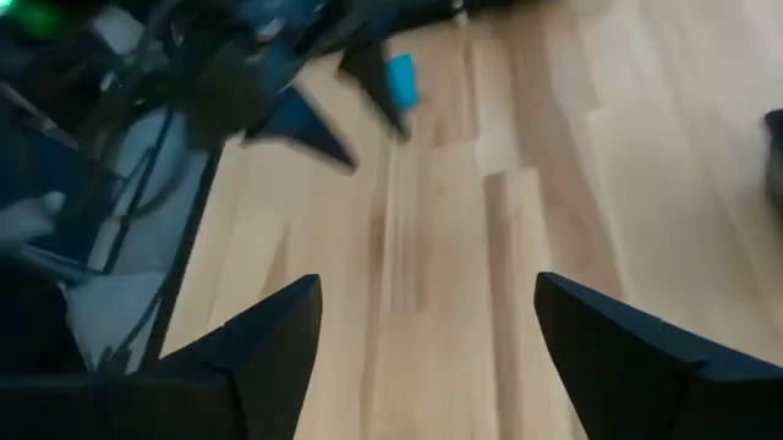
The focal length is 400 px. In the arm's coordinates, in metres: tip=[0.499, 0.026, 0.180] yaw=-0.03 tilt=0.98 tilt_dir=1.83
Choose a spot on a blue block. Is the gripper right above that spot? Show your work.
Blue block: pixel (400, 71)
Where the gripper would land: (528, 393)
Offset right in the image ~ -0.074 m
Offset up in the image ~ 0.310 m
Image right, in the arm's axes = (cos(yaw), sin(yaw)) = (cos(-0.03), sin(-0.03)) = (1.000, -0.030)
Image up, in the arm's axes = (-sin(yaw), cos(yaw)) = (0.030, 1.000)
Move = offset right * image right + offset up * image up = -0.074 * (1.000, -0.030) + 0.310 * (0.030, 1.000) = (-0.065, 0.312) m
Target = tip + move = (0.499, 0.026) + (-0.065, 0.312) = (0.434, 0.338) m
Length of the move = sqrt((-0.065)**2 + 0.312**2) = 0.319 m
Lined up (within 0.02 m)? 0.319 >= 0.02, so no
